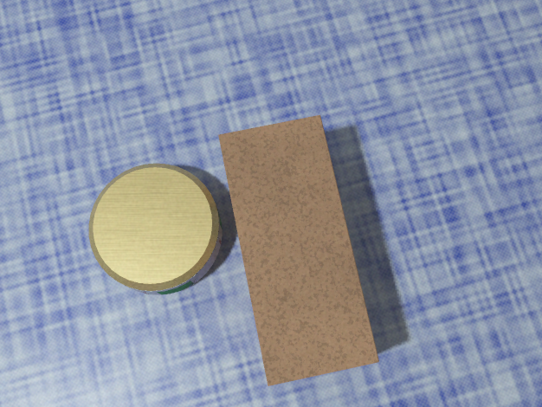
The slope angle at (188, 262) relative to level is 1°.
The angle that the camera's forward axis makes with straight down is 13°.
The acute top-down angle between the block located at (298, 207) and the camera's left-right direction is 78°.
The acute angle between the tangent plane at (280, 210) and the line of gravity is 90°.
